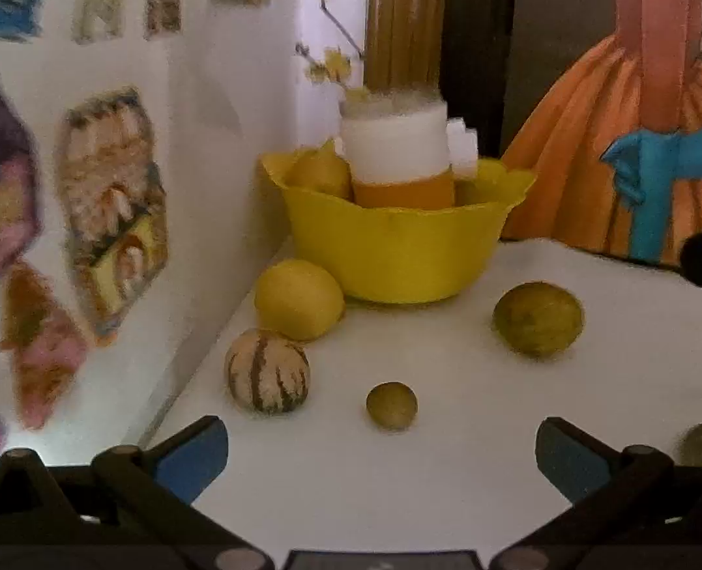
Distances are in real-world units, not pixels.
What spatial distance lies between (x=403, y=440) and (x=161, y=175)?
0.643 feet

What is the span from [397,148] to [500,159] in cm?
40.7

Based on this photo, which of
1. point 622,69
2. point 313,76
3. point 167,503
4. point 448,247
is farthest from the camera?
point 622,69

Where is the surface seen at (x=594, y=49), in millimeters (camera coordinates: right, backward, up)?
(342, -570, 343)

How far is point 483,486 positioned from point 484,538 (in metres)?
0.034

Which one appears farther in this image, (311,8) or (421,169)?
(311,8)

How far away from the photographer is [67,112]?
0.523ft

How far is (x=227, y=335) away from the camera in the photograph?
0.342 m

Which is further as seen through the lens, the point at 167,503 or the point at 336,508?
the point at 336,508

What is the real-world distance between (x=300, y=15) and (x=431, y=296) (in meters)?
0.288

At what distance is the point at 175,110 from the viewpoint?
24.2 cm

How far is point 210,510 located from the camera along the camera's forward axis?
0.212 metres

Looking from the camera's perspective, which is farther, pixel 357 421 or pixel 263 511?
pixel 357 421

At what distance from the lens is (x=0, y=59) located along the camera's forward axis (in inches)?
4.58

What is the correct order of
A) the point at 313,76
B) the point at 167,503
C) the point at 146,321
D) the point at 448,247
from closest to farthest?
1. the point at 167,503
2. the point at 146,321
3. the point at 448,247
4. the point at 313,76

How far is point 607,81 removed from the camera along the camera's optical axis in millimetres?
588

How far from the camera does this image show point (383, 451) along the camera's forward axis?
0.833 ft

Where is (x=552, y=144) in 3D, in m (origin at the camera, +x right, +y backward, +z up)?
(0.295, -0.653, 0.212)

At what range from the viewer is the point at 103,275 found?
0.196 m

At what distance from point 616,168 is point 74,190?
71.3cm

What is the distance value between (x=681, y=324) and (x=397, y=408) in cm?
30.0

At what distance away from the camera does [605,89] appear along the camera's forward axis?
0.593m

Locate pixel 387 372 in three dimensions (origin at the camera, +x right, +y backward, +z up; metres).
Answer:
(0.024, -0.314, -0.058)
